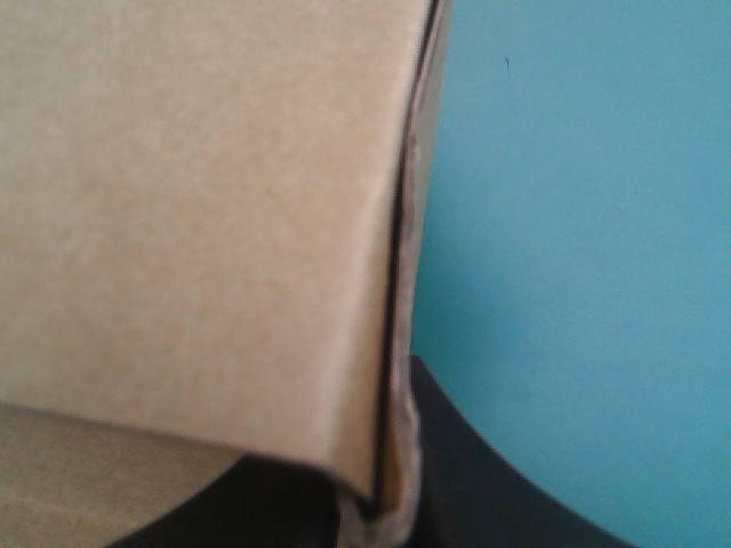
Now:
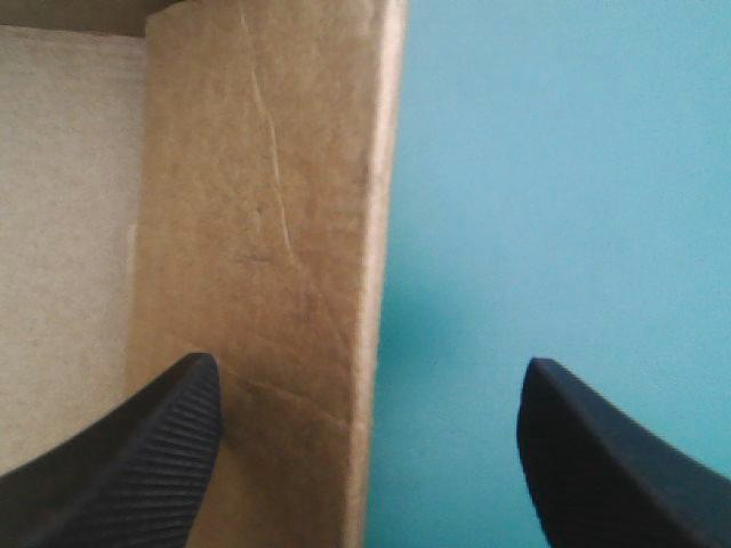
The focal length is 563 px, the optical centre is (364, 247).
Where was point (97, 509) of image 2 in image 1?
on the gripper
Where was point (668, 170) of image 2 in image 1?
out of view
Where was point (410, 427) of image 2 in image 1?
[526, 347]
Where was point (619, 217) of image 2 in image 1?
[726, 192]
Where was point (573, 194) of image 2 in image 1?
[687, 169]
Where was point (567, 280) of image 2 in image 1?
[674, 241]
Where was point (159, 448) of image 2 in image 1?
on the gripper
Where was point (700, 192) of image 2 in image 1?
out of view
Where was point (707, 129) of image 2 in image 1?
out of view
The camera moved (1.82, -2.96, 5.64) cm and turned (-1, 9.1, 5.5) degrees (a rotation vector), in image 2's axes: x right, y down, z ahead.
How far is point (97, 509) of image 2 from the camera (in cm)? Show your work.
In image 1: it moves with the camera, so can't triangulate
Depth ≈ 7.0 cm
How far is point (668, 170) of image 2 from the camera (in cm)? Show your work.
In image 1: out of view, so can't triangulate
Depth ≈ 20.7 cm
